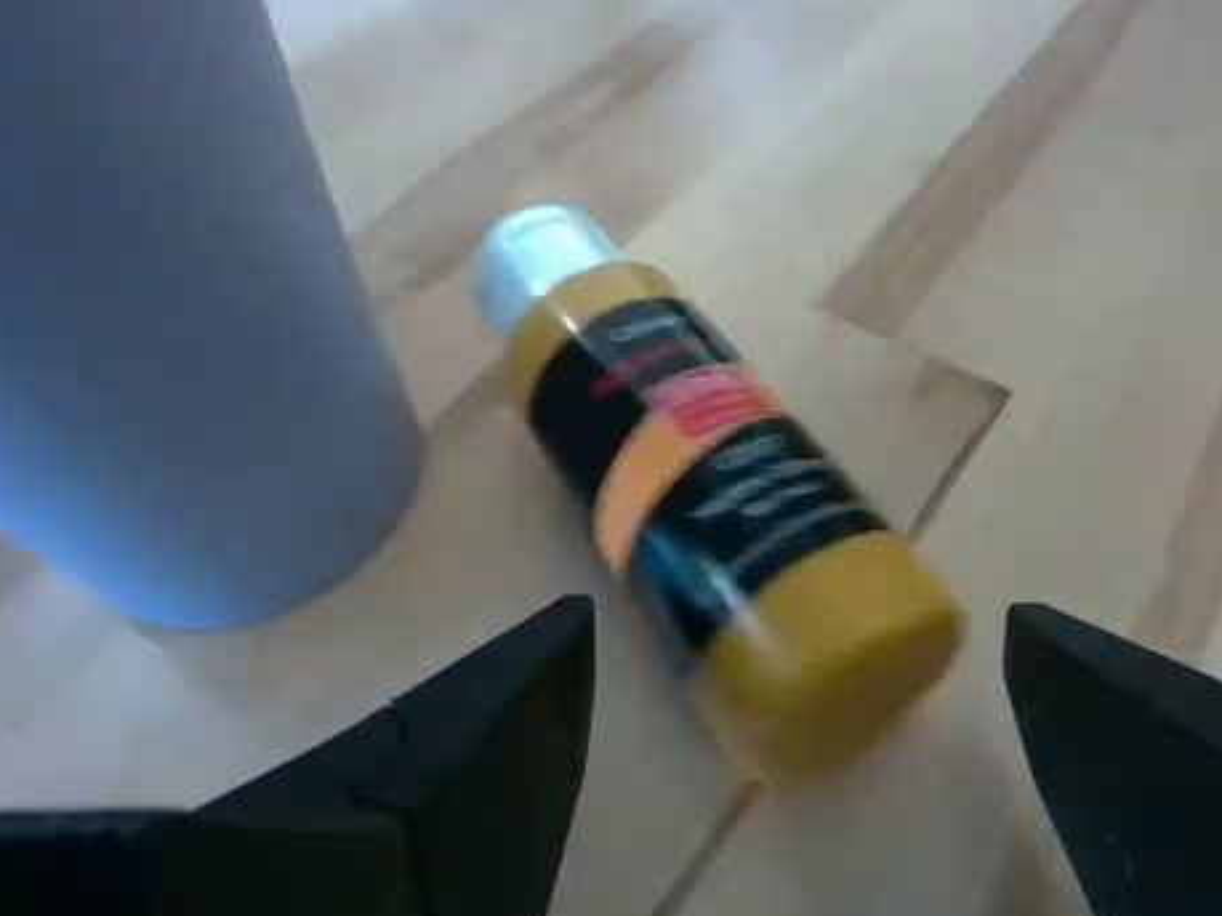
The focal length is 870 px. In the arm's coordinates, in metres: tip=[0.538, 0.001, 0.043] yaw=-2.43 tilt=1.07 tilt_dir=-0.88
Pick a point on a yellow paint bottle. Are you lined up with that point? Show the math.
Yellow paint bottle: pixel (717, 517)
Going straight down, the gripper lands at: (803, 634)
Error right in the picture: about -0.011 m
Error up in the picture: about 0.008 m
Picture right, in the arm's axes = (cos(yaw), sin(yaw)) = (cos(-2.43), sin(-2.43)) = (-0.757, -0.653)
Picture up, in the arm's axes = (-sin(yaw), cos(yaw)) = (0.653, -0.757)
Move = error right * picture right + error up * picture up = -0.011 * (-0.757, -0.653) + 0.008 * (0.653, -0.757) = (0.014, 0.001) m
New position = tip + move = (0.538, 0.001) + (0.014, 0.001) = (0.552, 0.002) m
Length of the move = sqrt(0.014^2 + 0.001^2) = 0.014 m
Lined up (within 0.02 m)? 0.014 < 0.02, so yes
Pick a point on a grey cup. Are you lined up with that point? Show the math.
Grey cup: pixel (105, 291)
Going straight down, the gripper lands at: (803, 634)
Error right in the picture: about -0.074 m
Error up in the picture: about 0.014 m
Picture right, in the arm's axes = (cos(yaw), sin(yaw)) = (cos(-2.43), sin(-2.43)) = (-0.757, -0.653)
Picture up, in the arm's axes = (-sin(yaw), cos(yaw)) = (0.653, -0.757)
Move = error right * picture right + error up * picture up = -0.074 * (-0.757, -0.653) + 0.014 * (0.653, -0.757) = (0.065, 0.038) m
New position = tip + move = (0.538, 0.001) + (0.065, 0.038) = (0.603, 0.039) m
Length of the move = sqrt(0.065^2 + 0.038^2) = 0.075 m
Lined up (within 0.02 m)? 0.075 >= 0.02, so no
